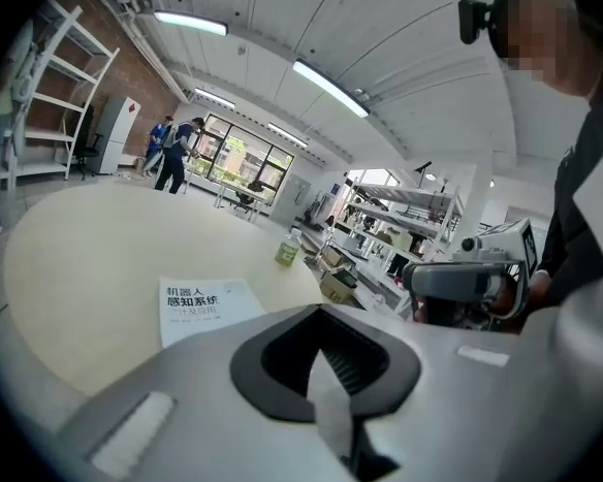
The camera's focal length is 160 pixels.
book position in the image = 202,304
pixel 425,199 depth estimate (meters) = 1.72
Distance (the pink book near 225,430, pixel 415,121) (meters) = not visible
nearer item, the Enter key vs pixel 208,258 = no Enter key visible
